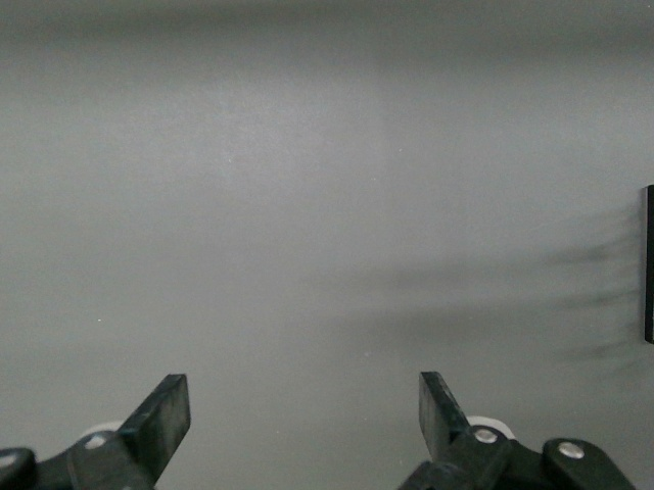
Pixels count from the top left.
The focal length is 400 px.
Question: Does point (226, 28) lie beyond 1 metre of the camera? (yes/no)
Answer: No.

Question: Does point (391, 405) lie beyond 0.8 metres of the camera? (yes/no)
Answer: No.

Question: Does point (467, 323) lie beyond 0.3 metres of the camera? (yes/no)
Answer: Yes.

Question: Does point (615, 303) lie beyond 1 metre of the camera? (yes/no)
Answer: No.

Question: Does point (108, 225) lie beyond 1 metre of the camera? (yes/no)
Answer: No.

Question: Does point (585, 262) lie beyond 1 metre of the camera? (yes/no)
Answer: No.

